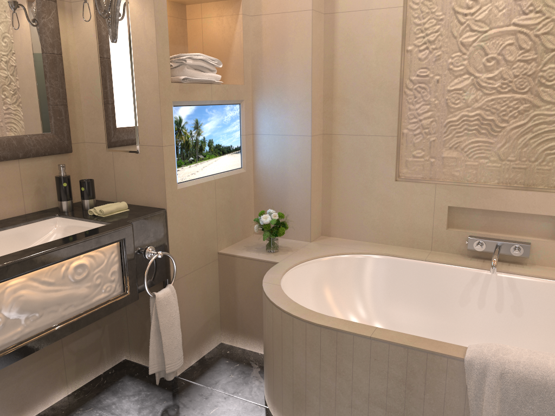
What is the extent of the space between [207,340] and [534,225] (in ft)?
5.77

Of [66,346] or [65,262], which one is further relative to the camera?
[66,346]

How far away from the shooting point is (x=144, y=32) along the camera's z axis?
6.69 feet

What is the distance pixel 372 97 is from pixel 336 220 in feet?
2.37

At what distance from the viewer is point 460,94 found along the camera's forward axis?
2.36 meters

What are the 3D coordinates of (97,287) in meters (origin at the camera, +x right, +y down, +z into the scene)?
(-0.69, 0.31, 1.84)

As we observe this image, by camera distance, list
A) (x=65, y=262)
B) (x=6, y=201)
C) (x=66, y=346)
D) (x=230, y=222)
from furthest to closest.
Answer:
(x=230, y=222) → (x=66, y=346) → (x=6, y=201) → (x=65, y=262)

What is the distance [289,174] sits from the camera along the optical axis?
2709 mm

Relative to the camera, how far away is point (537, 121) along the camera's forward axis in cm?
223

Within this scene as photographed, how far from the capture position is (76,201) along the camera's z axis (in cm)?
234

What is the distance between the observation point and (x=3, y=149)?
6.41 ft

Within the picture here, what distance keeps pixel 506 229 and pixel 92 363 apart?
215 cm

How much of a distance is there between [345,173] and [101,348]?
1.58m

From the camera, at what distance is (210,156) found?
247 cm

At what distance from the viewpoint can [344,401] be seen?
177 cm

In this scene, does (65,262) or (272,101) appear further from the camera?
(272,101)

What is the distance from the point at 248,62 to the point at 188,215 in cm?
95

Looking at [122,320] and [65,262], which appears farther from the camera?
[122,320]

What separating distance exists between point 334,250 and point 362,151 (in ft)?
1.84

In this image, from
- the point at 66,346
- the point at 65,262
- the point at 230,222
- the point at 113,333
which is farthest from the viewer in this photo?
the point at 230,222

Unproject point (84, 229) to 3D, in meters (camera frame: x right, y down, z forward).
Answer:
(-0.81, 0.09, 2.02)

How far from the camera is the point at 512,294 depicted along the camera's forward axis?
223cm

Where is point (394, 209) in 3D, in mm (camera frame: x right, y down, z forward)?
(635, 7, 2615)
